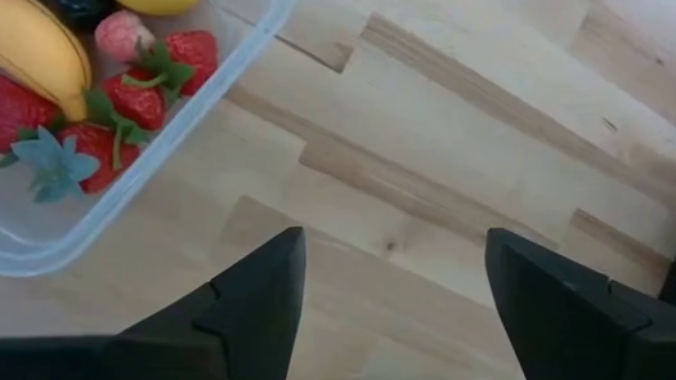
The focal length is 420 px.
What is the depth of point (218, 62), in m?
0.23
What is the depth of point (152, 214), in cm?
22.9
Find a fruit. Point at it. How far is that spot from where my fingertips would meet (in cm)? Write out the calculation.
Where the fingertips would meet: pixel (409, 247), depth ≈ 10.9 cm
Fruit: pixel (35, 59), depth ≈ 18.3 cm
Ahead = object depth - fingertip depth = 18.3 - 10.9 = 7.4 cm
Right of the fingertips ≈ -15.8 cm
Down from the fingertips ≈ -6.9 cm
Distance = sqrt(ahead^2 + right^2 + down^2) = sqrt(7.4^2 + (-15.8)^2 + (-6.9)^2) = 18.8 cm
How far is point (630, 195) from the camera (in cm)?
29.9
